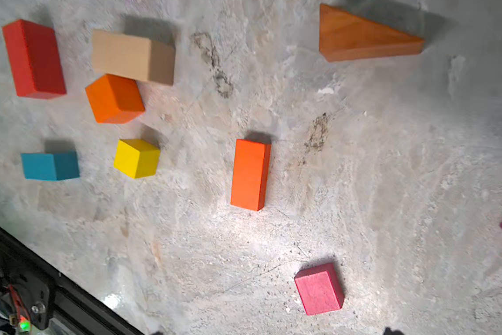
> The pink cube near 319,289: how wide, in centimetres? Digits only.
3.2
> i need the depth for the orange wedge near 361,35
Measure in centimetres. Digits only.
18.0
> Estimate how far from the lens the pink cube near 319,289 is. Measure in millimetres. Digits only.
226
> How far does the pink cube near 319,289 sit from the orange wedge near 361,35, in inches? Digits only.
6.4
